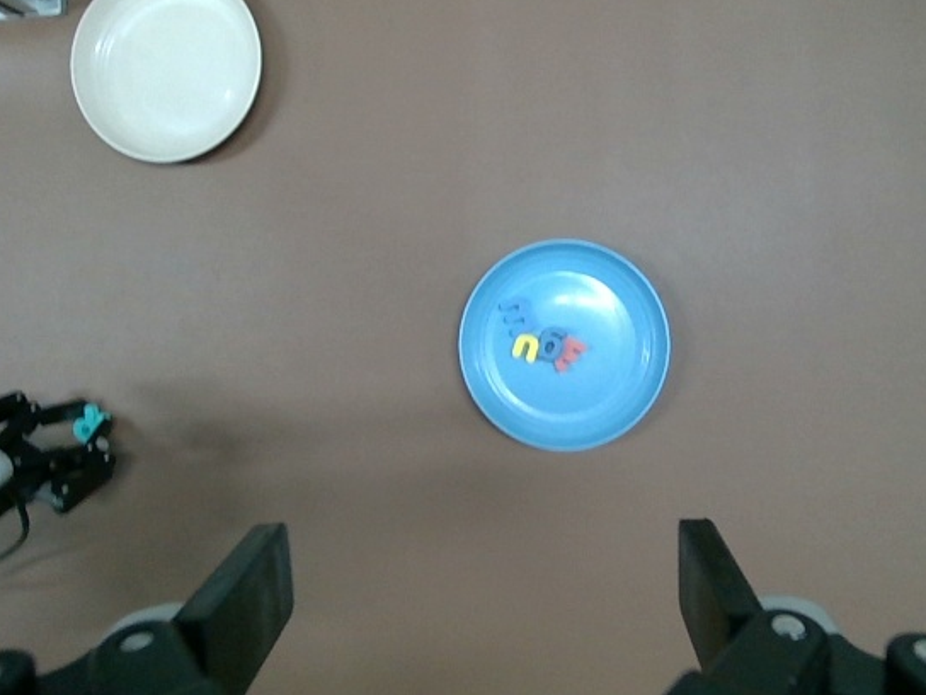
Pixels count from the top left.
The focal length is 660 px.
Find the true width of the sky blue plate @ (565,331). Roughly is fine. Looks like 20 centimetres.
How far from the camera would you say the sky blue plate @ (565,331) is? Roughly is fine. 64 centimetres or so.
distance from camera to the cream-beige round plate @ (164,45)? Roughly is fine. Somewhere near 67 centimetres.
